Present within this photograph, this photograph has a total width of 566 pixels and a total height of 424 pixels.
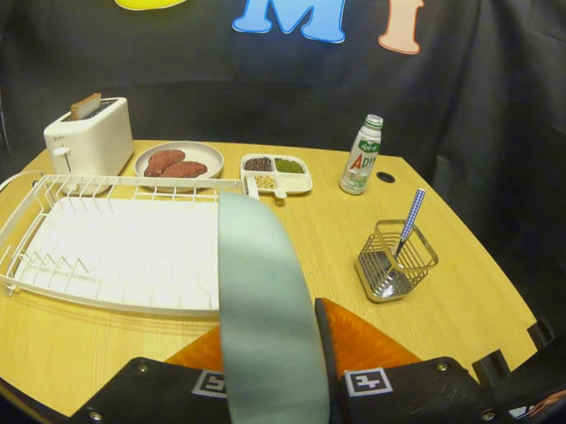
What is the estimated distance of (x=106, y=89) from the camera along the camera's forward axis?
0.582 meters

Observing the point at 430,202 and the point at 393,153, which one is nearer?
the point at 430,202

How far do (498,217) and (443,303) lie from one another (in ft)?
2.098

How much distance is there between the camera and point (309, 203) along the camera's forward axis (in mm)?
549

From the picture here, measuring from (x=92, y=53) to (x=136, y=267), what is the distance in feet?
2.315

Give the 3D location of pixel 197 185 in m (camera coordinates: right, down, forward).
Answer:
(-0.153, -0.052, 0.464)

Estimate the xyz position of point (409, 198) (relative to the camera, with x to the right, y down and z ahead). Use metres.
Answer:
(0.311, -0.037, 0.615)

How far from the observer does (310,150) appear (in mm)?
769

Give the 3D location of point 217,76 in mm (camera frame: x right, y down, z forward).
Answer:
(-194, -438, 665)

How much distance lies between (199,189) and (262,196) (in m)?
0.129

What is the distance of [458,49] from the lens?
688 millimetres

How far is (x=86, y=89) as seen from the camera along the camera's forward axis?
55.7 centimetres

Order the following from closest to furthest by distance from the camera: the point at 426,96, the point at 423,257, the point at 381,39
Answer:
the point at 423,257, the point at 381,39, the point at 426,96

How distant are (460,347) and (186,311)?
0.387 metres

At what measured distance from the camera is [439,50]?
698mm

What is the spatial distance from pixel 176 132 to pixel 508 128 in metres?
1.109

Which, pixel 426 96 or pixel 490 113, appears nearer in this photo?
pixel 490 113

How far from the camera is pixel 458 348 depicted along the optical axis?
28.7cm

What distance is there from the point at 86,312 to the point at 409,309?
46.4 cm

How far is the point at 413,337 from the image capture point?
312 millimetres

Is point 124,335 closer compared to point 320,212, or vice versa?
point 124,335

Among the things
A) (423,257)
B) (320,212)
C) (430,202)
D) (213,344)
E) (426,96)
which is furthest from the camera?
(426,96)

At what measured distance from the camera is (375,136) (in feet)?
1.651
